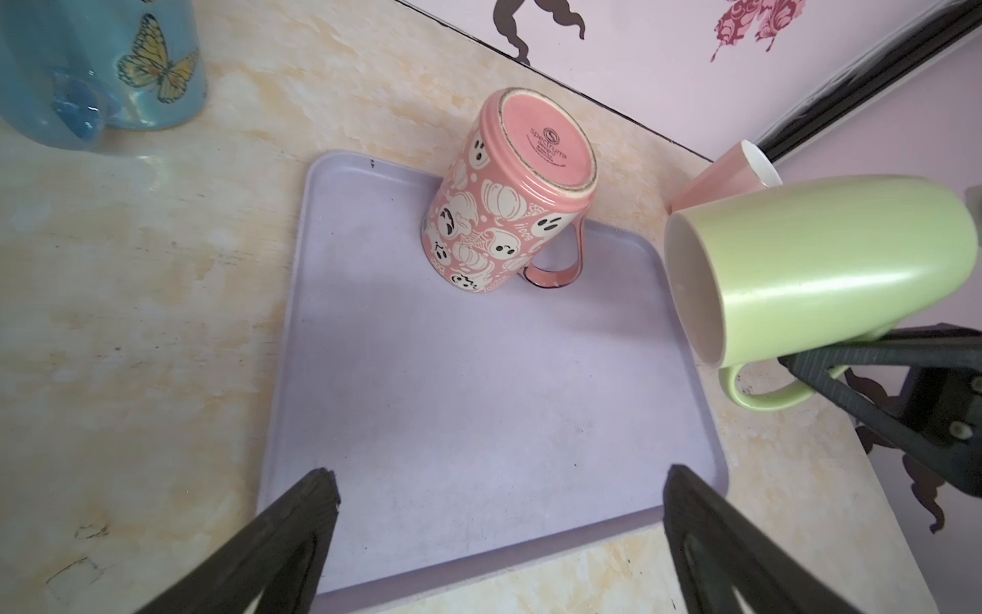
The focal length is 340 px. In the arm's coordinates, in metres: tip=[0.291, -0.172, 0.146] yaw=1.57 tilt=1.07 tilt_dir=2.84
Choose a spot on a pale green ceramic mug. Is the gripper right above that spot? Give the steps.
Pale green ceramic mug: at (799, 267)
Where the gripper would land: (388, 496)
Error right in the image ≈ 0.134 m
Error up in the image ≈ 0.084 m
Image right, in the arm's axes = (cos(yaw), sin(yaw)) = (cos(1.57), sin(1.57)) = (0.001, 1.000)
Image up, in the arm's axes = (-sin(yaw), cos(yaw)) = (-1.000, 0.001)
Move = error right × image right + error up × image up = 0.134 × (0.001, 1.000) + 0.084 × (-1.000, 0.001) = (-0.084, 0.134) m
New position = tip + move = (0.291, -0.172) + (-0.084, 0.134) = (0.207, -0.038) m
Distance to move = √((-0.084)² + 0.134²) = 0.158 m
Lined up (within 0.02 m)? 0.158 ≥ 0.02, so no
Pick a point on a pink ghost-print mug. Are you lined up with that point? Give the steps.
Pink ghost-print mug: at (519, 182)
Where the gripper would land: (388, 496)
Error right in the image ≈ 0.025 m
Error up in the image ≈ 0.139 m
Image right, in the arm's axes = (cos(yaw), sin(yaw)) = (cos(1.57), sin(1.57)) = (0.001, 1.000)
Image up, in the arm's axes = (-sin(yaw), cos(yaw)) = (-1.000, 0.001)
Move = error right × image right + error up × image up = 0.025 × (0.001, 1.000) + 0.139 × (-1.000, 0.001) = (-0.139, 0.025) m
New position = tip + move = (0.291, -0.172) + (-0.139, 0.025) = (0.152, -0.147) m
Distance to move = √((-0.139)² + 0.025²) = 0.141 m
Lined up (within 0.02 m)? 0.141 ≥ 0.02, so no
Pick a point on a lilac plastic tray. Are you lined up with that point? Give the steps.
Lilac plastic tray: at (499, 448)
Where the gripper would land: (388, 496)
Error right in the image ≈ 0.072 m
Error up in the image ≈ 0.027 m
Image right, in the arm's axes = (cos(yaw), sin(yaw)) = (cos(1.57), sin(1.57)) = (0.001, 1.000)
Image up, in the arm's axes = (-sin(yaw), cos(yaw)) = (-1.000, 0.001)
Move = error right × image right + error up × image up = 0.072 × (0.001, 1.000) + 0.027 × (-1.000, 0.001) = (-0.027, 0.072) m
New position = tip + move = (0.291, -0.172) + (-0.027, 0.072) = (0.264, -0.100) m
Distance to move = √((-0.027)² + 0.072²) = 0.077 m
Lined up (within 0.02 m)? 0.077 ≥ 0.02, so no
